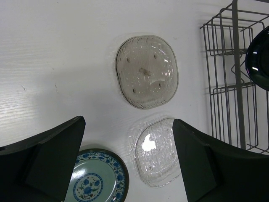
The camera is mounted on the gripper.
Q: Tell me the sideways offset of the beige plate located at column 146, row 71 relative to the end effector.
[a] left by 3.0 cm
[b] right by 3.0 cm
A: b
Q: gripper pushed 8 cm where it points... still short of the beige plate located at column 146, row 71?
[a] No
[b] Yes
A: b
